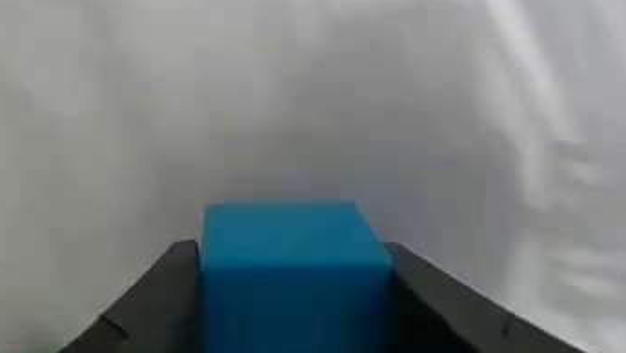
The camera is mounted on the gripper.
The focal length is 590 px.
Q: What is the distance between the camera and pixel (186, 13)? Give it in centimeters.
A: 13 centimeters
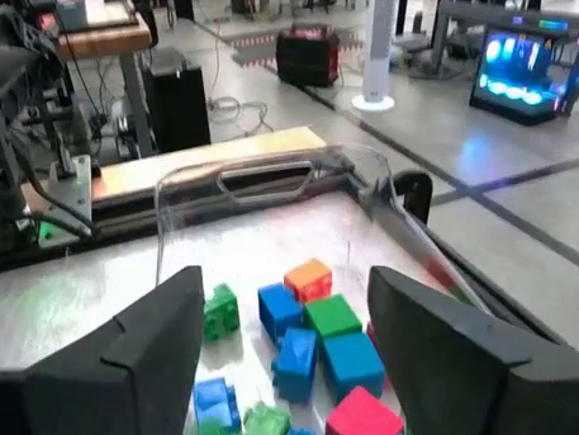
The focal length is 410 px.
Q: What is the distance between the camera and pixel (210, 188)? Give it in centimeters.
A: 51 centimeters
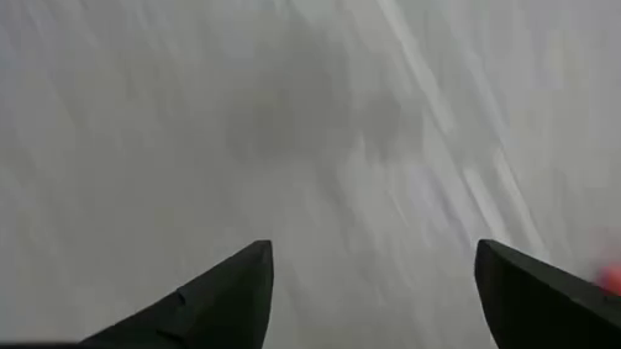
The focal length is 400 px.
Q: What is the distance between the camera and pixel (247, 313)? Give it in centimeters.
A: 8 centimeters
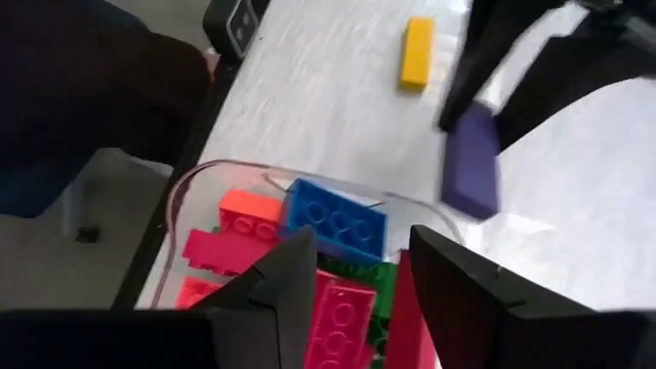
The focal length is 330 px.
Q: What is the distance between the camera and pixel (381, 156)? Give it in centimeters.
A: 31 centimeters
